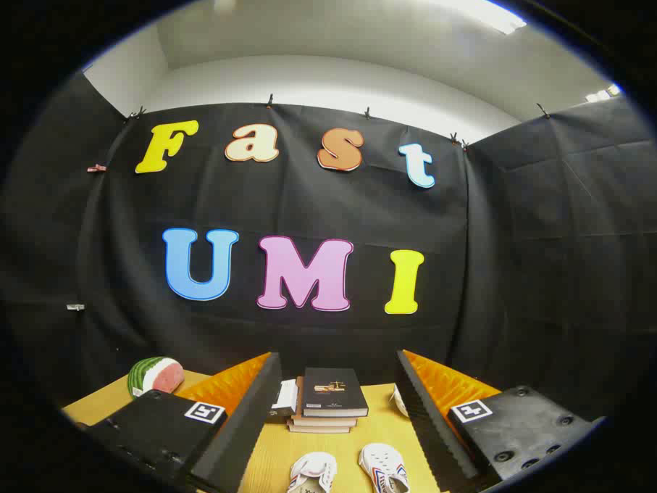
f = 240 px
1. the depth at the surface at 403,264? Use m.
0.958 m.
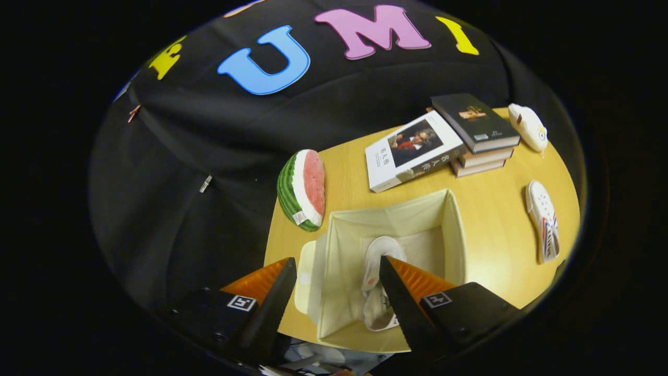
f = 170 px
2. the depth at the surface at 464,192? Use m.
0.339 m.
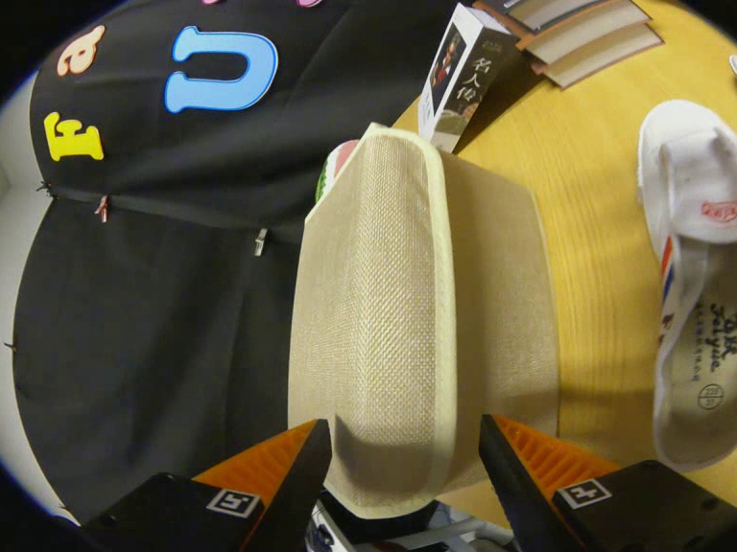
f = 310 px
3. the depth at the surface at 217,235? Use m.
1.103 m.
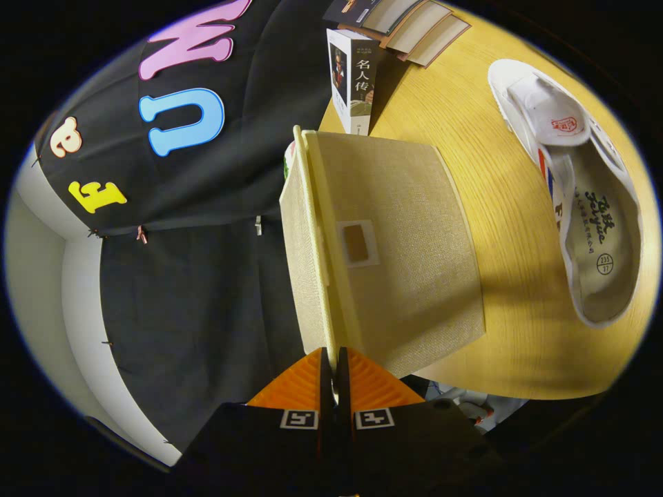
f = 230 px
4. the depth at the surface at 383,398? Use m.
0.077 m.
